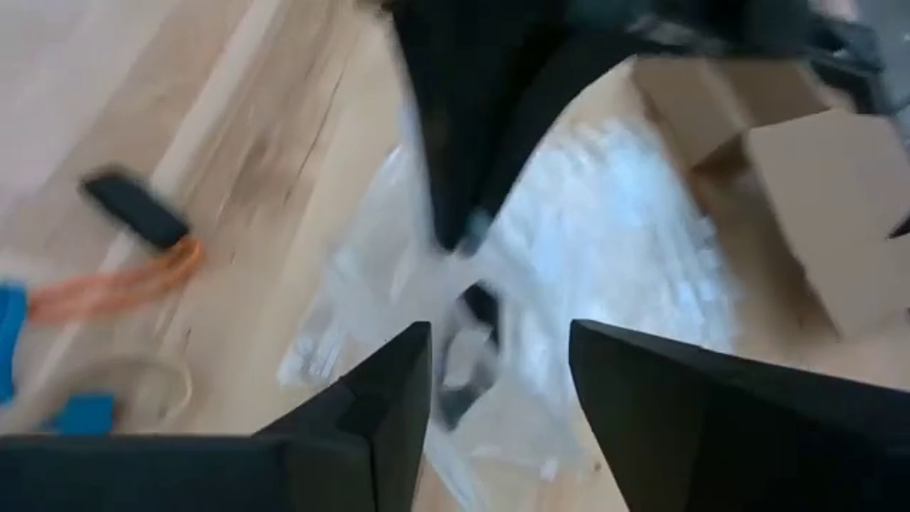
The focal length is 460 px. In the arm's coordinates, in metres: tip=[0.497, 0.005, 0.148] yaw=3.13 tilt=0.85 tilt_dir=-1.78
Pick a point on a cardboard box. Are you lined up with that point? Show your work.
Cardboard box: at (850, 208)
Spot straight below the gripper: (417, 420)
Error right in the picture ≈ 0.301 m
Error up in the picture ≈ 0.150 m
Picture right, in the arm's axes = (cos(yaw), sin(yaw)) = (cos(3.13), sin(3.13)) = (-1.000, 0.012)
Picture up, in the arm's axes = (-sin(yaw), cos(yaw)) = (-0.012, -1.000)
Move = error right × picture right + error up × picture up = 0.301 × (-1.000, 0.012) + 0.150 × (-0.012, -1.000) = (-0.303, -0.146) m
New position = tip + move = (0.497, 0.005) + (-0.303, -0.146) = (0.194, -0.141) m
Length of the move = √((-0.303)² + (-0.146)²) = 0.336 m
Lined up (within 0.02 m)? 0.336 ≥ 0.02, so no
